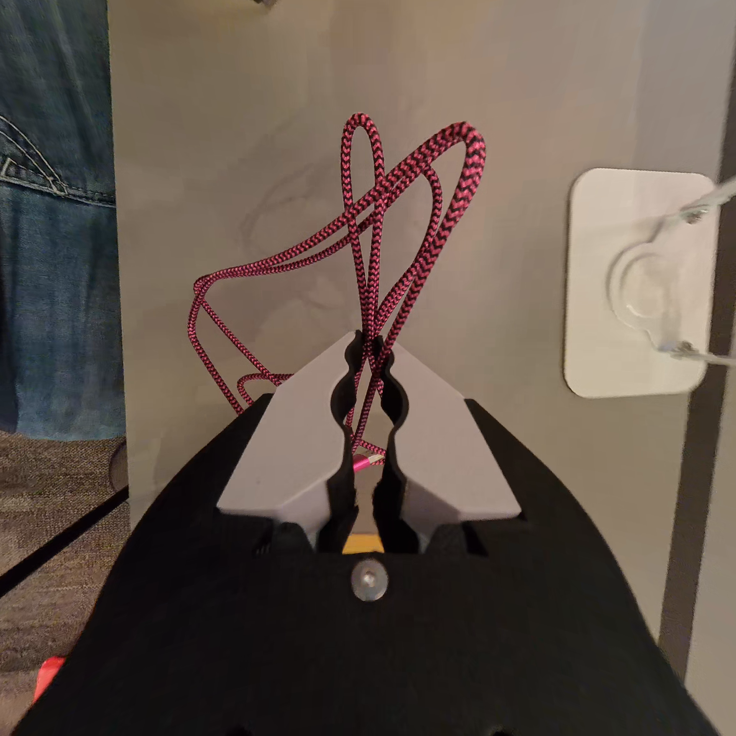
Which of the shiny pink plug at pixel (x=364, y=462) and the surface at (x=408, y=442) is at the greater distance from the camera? the shiny pink plug at pixel (x=364, y=462)
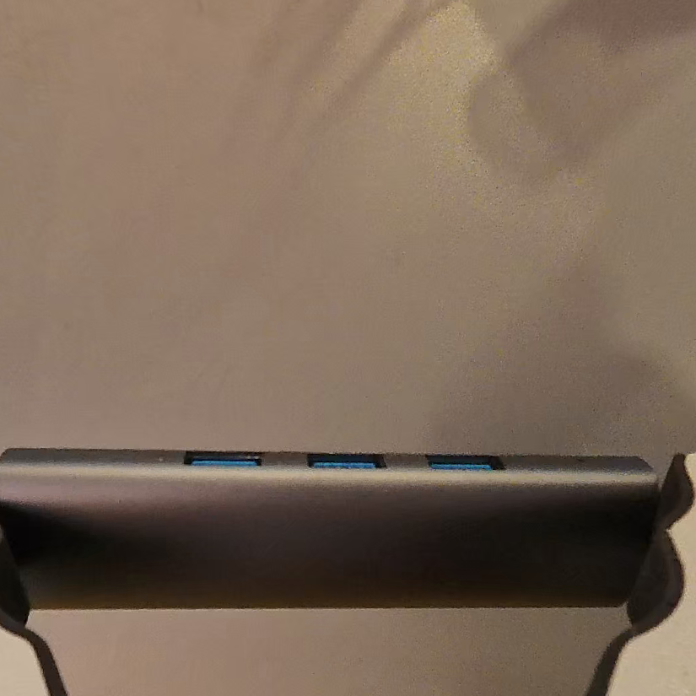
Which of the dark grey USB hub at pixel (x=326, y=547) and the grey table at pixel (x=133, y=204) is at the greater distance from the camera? the grey table
